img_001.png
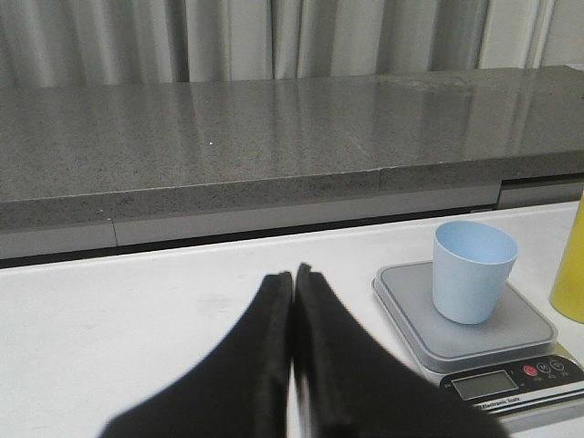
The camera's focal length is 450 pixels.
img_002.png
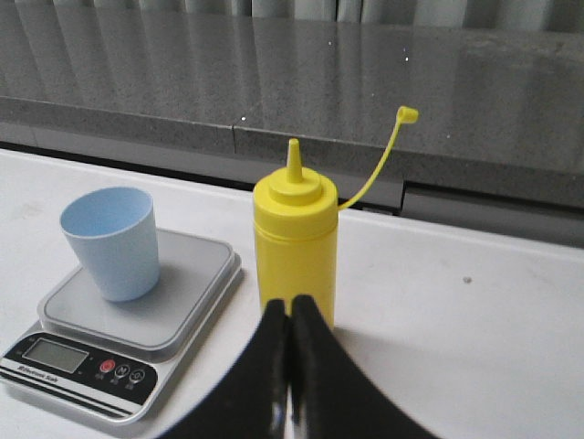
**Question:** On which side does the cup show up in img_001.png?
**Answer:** Right

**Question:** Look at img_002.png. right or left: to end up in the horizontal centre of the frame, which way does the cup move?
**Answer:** Right

